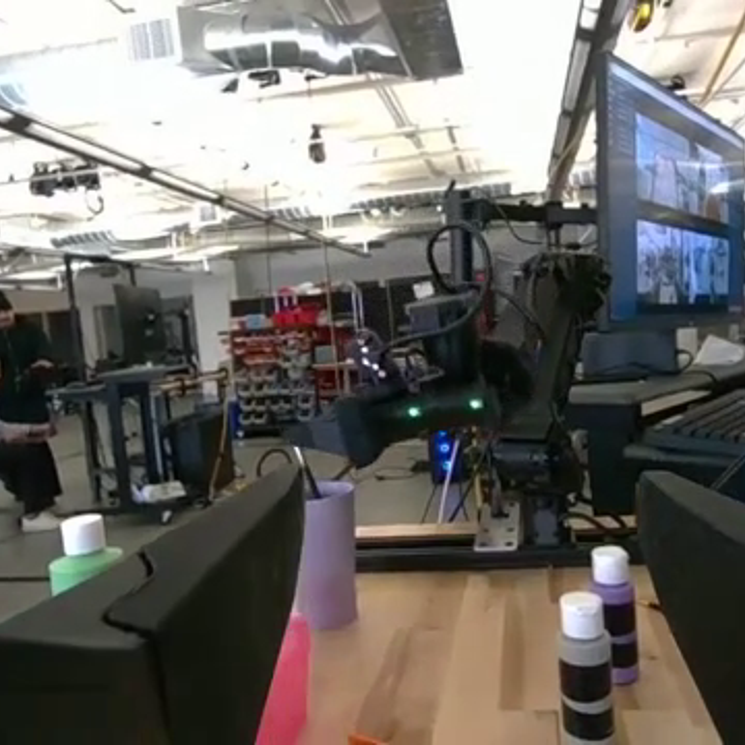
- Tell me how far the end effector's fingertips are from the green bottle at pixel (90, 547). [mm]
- approx 444mm
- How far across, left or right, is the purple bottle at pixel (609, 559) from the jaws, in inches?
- 5.2in to the right, more or less.
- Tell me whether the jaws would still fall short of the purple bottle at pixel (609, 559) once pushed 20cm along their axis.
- yep
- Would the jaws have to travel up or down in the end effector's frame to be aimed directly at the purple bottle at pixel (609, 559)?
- It's down in the gripper's frame.
